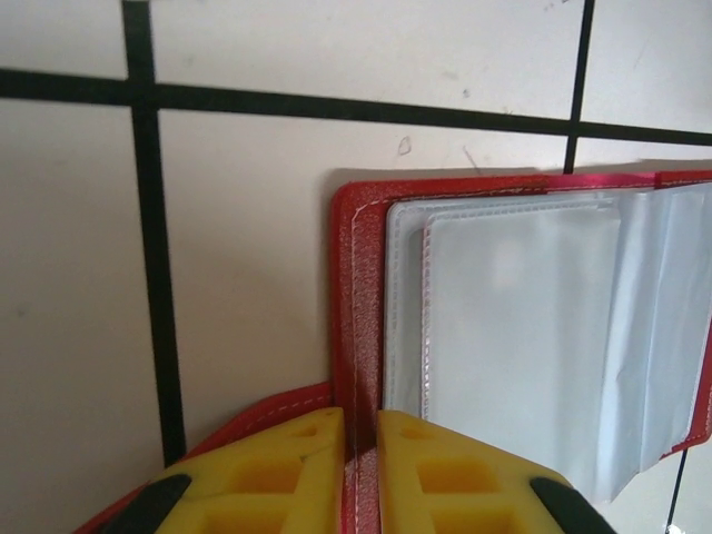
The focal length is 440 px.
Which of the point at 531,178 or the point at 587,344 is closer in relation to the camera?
the point at 531,178

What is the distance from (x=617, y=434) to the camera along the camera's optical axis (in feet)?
0.48

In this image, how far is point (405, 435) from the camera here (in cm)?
7.9

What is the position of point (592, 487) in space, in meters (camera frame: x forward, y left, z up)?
(0.144, -0.079, -0.072)

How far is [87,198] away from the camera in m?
0.07

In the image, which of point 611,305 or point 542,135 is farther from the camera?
point 611,305

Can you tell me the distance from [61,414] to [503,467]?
0.231 ft

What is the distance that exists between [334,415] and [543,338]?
64 millimetres

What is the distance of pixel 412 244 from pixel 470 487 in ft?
0.15

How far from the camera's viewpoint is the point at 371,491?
99mm

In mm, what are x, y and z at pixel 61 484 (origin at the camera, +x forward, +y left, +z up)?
(73, 49, -36)

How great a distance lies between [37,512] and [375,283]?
7.0 centimetres

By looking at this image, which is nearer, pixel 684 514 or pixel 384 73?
pixel 384 73

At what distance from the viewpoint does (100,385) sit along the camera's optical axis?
7.2 centimetres

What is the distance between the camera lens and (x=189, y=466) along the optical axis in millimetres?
66

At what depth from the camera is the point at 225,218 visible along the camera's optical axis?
76 millimetres

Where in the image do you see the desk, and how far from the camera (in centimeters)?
(245,289), 8.0 centimeters

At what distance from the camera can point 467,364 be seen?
105mm
